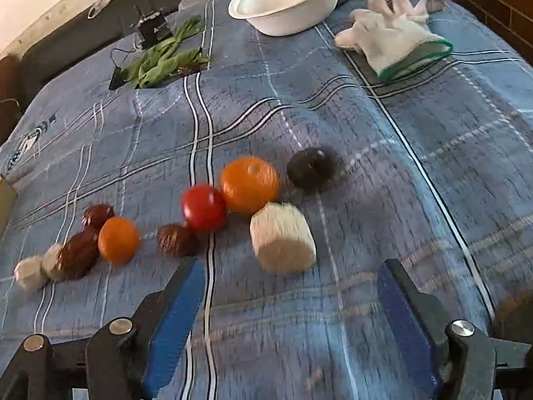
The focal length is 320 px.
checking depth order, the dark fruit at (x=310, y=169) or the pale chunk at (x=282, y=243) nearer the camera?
the pale chunk
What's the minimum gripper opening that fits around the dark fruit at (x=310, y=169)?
roughly 0.033 meters
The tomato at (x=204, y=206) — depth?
roughly 0.184 meters
